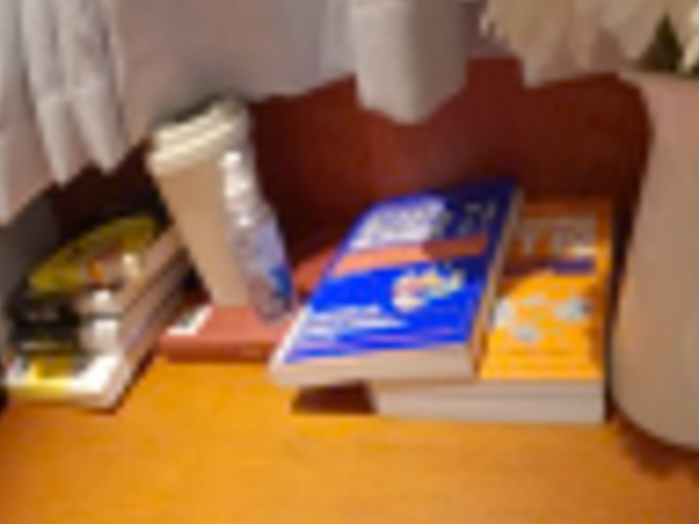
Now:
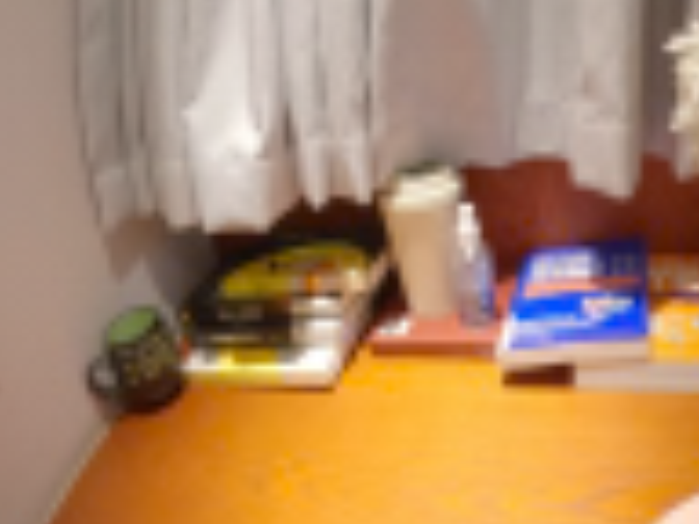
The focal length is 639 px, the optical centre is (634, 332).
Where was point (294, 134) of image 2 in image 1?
[32, 96]
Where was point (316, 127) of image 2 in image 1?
[50, 81]
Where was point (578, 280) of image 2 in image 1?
[409, 247]
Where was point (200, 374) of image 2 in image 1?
[15, 388]
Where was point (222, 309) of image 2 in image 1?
[28, 309]
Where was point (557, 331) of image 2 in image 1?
[350, 330]
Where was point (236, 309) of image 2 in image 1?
[38, 309]
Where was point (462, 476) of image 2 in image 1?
out of view
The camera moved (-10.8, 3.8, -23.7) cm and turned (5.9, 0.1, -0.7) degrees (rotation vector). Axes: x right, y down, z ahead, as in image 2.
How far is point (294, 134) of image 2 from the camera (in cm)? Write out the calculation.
Same point in image 1: (32, 96)
Lens distortion: too large to triangulate
Depth by eye ≈ 50.8 cm
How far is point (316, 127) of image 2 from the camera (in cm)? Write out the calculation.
Same point in image 1: (50, 81)
Lens distortion: too large to triangulate
Depth by eye ≈ 50.9 cm
